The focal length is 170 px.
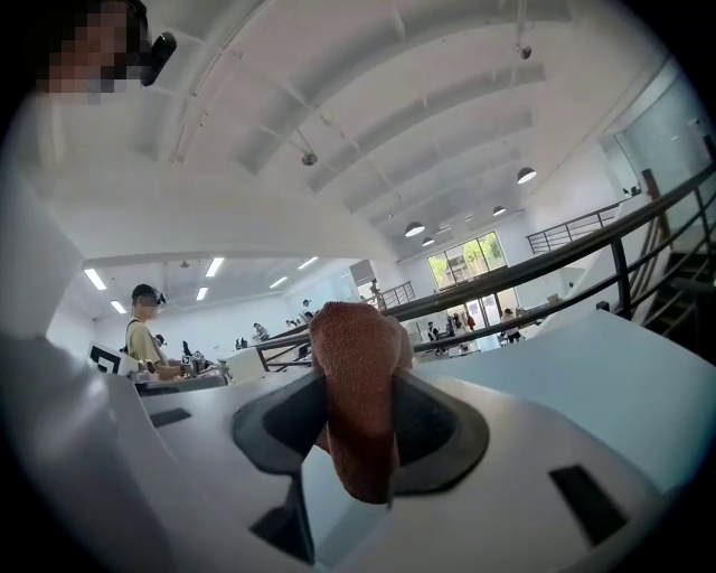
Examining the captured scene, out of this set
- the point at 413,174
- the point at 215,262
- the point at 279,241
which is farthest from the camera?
the point at 413,174

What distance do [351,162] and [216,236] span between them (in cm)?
281.4

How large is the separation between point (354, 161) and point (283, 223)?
1892 mm

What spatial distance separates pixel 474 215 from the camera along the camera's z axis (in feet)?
17.657

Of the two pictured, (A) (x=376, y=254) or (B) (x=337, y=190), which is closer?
(B) (x=337, y=190)

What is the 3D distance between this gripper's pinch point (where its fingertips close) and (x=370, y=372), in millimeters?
29

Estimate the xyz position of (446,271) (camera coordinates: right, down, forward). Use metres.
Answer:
(3.656, -0.576, 6.566)

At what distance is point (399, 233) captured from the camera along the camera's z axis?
671.4cm

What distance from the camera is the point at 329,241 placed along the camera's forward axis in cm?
370.4

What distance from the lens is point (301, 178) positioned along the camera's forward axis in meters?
3.130

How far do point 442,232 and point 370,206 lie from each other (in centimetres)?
329.6

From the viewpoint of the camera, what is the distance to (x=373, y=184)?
4024 mm

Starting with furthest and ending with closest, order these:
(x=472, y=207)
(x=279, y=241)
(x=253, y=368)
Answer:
(x=472, y=207)
(x=279, y=241)
(x=253, y=368)

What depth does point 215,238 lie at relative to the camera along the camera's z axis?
5.538 feet

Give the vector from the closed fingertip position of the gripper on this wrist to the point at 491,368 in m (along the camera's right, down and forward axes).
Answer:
(0.446, 0.224, 0.334)

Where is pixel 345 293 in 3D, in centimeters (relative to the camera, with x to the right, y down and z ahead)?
(-51.1, 31.0, 603.2)

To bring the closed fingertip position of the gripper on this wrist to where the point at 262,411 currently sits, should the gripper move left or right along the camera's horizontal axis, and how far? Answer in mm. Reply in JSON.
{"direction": "left", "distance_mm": 30}

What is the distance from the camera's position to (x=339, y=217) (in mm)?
4332

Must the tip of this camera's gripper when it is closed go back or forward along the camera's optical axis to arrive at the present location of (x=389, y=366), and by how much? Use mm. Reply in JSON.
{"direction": "back", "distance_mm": 22}

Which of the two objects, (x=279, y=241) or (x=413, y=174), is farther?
(x=413, y=174)

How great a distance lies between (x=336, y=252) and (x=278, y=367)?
2.840 meters

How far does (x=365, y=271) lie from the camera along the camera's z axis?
19.501 feet

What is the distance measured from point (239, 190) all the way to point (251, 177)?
0.428m

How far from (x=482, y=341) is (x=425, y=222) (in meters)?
4.833

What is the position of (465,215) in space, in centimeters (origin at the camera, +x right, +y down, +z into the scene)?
(404.5, -265.0, 551.5)

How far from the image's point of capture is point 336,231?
4010 mm

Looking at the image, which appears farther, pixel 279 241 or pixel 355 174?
pixel 355 174
